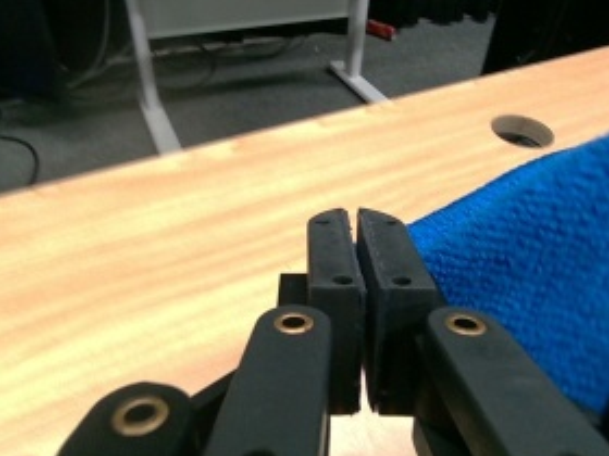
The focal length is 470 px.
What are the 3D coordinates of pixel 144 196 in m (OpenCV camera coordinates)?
(-0.102, -0.020, 0.301)

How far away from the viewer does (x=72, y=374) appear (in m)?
0.212

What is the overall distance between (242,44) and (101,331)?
1926mm

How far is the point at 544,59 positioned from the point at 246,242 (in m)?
1.373

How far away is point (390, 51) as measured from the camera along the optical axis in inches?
81.17

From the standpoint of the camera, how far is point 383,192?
0.316 metres

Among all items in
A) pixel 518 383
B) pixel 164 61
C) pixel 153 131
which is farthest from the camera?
pixel 164 61

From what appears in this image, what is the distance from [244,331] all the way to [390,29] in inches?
85.96

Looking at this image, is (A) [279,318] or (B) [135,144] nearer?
(A) [279,318]

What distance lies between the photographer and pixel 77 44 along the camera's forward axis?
1.631 meters

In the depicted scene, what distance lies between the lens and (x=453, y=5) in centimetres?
227.0

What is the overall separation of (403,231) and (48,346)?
0.195m

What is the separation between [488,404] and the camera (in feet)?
0.176

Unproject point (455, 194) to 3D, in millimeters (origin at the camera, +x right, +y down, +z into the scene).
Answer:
(102, -23, 319)

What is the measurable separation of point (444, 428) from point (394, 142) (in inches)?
12.22

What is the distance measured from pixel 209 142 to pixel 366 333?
4.672 feet

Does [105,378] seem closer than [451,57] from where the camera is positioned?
Yes

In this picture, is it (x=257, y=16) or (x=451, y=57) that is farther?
(x=451, y=57)

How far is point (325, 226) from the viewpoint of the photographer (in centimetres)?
10.7

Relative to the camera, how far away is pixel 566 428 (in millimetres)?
50

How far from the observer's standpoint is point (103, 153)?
139.8 centimetres

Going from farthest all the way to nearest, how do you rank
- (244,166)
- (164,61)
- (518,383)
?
(164,61), (244,166), (518,383)

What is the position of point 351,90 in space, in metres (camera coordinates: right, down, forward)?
(0.172, -0.510, 1.739)
